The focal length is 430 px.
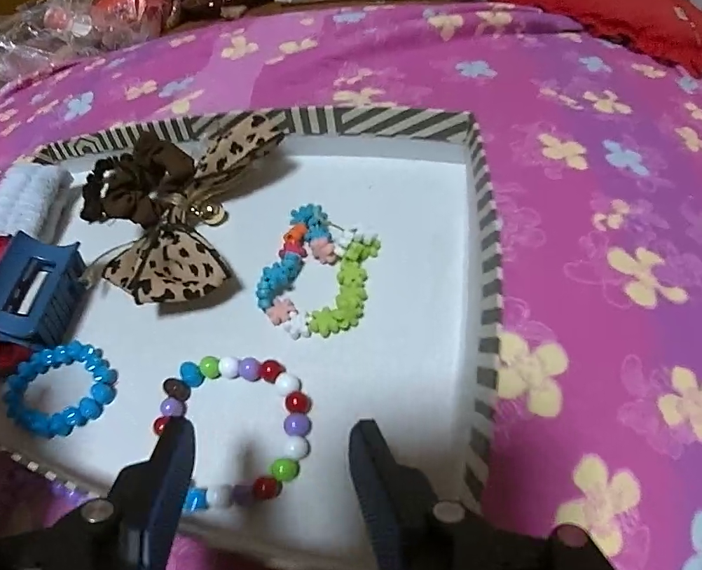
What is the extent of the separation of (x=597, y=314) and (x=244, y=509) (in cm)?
17.7

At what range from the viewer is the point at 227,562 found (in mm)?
127

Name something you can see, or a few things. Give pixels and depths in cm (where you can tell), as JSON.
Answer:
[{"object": "multicolour bead bracelet", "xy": [242, 431]}, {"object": "flower bracelet", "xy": [322, 279]}, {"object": "blue bead bracelet", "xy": [59, 392]}, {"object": "leopard scrunchie", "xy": [167, 232], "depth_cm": 20.9}, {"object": "tray", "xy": [391, 400], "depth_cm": 16.4}]

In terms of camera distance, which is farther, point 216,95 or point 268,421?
point 216,95

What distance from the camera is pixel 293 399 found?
159 mm

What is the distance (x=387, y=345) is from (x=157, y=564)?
0.422ft

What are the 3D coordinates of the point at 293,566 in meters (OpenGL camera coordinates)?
(-0.013, -0.078, -0.101)

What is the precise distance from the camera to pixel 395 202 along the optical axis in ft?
0.76

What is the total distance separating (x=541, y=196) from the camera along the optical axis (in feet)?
0.76

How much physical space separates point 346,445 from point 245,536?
0.05m

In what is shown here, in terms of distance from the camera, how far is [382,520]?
0.273 feet

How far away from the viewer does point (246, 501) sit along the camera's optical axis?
142 mm

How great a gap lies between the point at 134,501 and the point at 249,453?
0.09 meters

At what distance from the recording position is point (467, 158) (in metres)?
0.23

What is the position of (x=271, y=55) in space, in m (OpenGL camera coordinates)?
(-0.070, 0.234, -0.386)

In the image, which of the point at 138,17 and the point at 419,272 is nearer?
the point at 419,272

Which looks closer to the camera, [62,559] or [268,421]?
[62,559]

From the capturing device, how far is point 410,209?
227 mm
